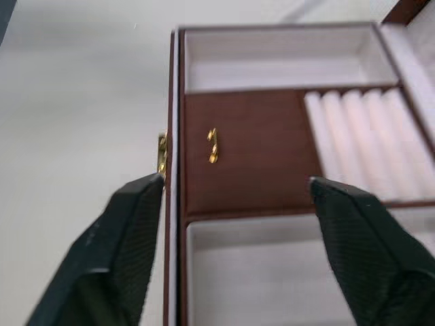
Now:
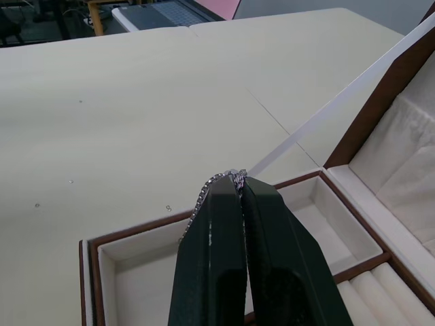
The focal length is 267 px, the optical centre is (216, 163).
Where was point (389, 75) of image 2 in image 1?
out of view
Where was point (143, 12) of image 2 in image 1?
out of view
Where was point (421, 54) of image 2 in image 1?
out of view
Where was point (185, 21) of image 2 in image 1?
out of view
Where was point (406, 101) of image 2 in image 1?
out of view
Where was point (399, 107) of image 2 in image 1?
out of view
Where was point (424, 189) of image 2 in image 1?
out of view
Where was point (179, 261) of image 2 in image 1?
on the gripper
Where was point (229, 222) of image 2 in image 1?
on the gripper
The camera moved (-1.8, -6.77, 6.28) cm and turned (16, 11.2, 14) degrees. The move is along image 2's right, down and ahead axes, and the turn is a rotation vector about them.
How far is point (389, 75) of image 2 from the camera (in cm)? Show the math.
Match in image 1: out of view, so can't triangulate
Depth ≈ 15.5 cm
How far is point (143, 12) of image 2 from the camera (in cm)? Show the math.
Match in image 1: out of view, so can't triangulate
Depth ≈ 99.8 cm
